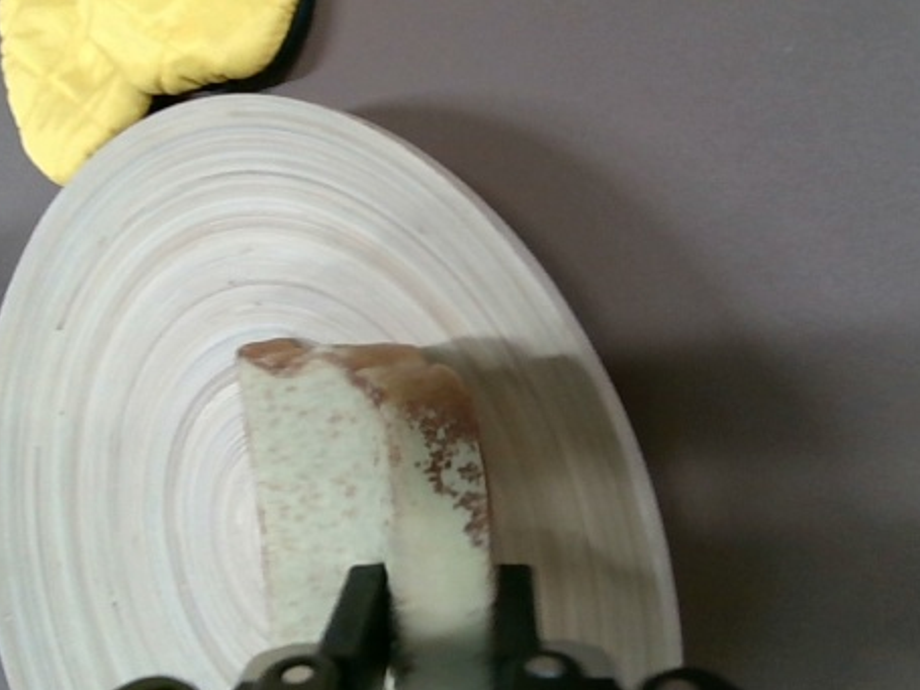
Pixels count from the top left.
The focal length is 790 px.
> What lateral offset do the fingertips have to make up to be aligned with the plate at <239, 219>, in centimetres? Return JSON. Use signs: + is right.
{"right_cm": -7.0}
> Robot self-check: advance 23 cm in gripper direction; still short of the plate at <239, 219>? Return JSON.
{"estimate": false}
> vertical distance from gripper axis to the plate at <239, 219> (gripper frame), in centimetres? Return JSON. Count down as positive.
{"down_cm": -8.3}
